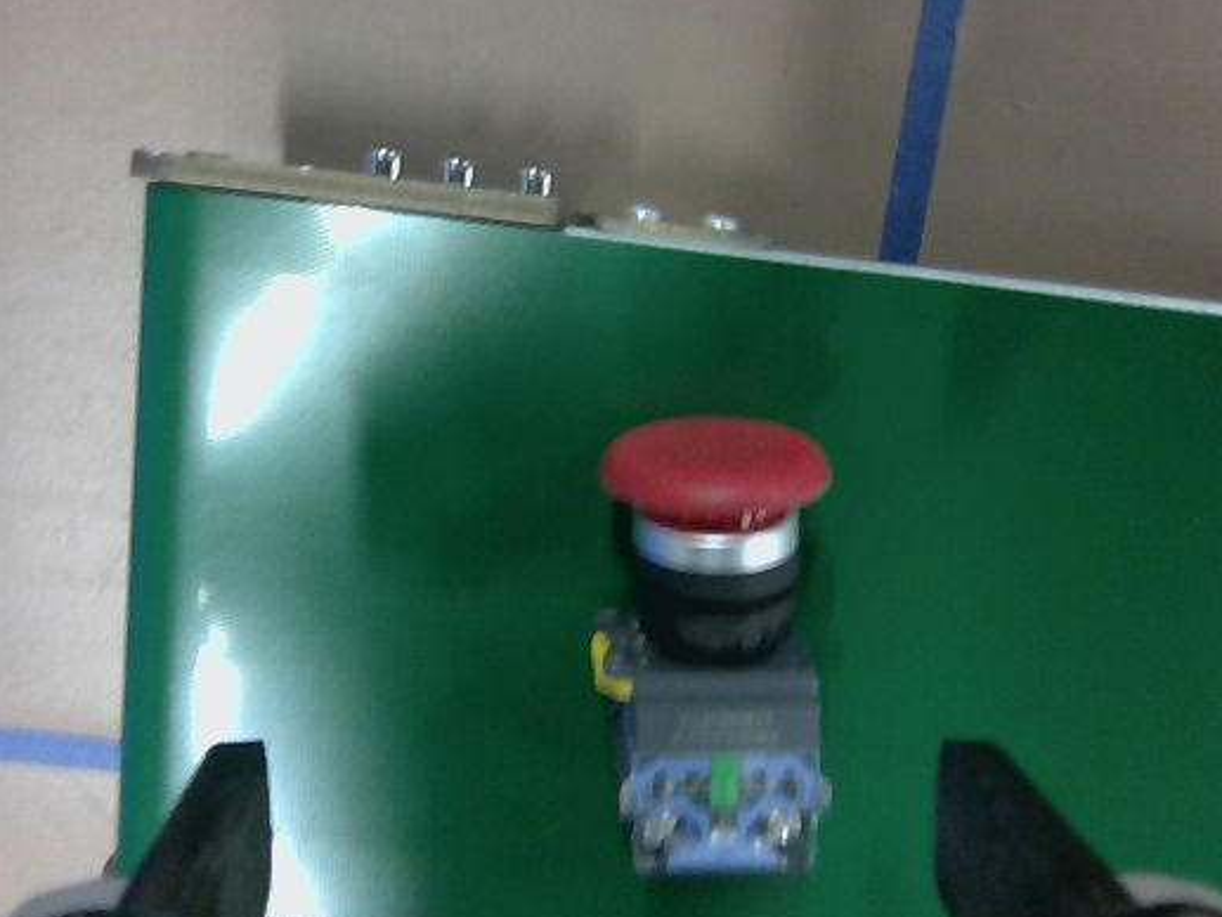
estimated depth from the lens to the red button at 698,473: 203 mm
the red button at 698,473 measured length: 43 mm
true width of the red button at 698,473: 21 mm
